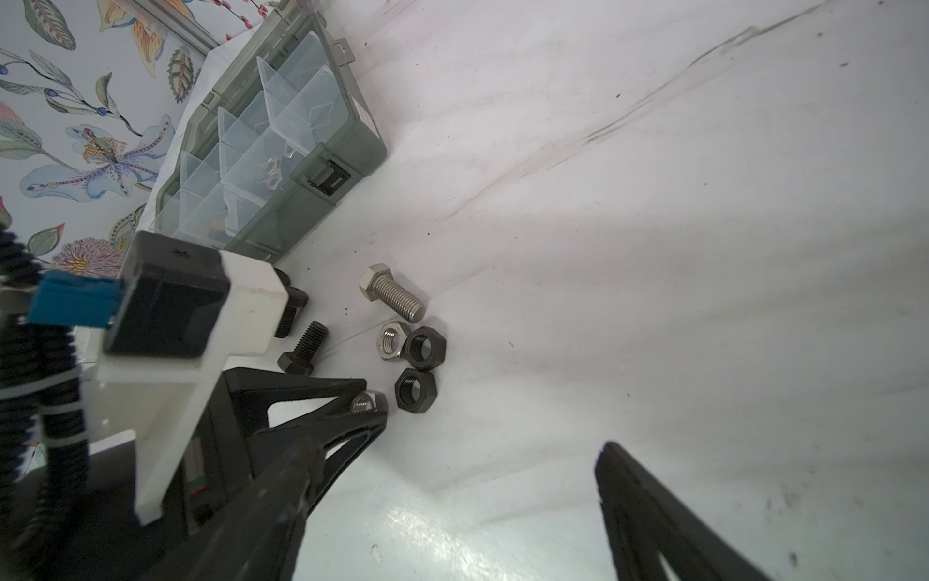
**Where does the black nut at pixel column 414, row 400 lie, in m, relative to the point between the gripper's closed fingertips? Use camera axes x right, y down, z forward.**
(-0.023, 0.025, 0.113)

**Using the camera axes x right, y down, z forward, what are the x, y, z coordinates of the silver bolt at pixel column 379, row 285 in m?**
(-0.052, 0.007, 0.232)

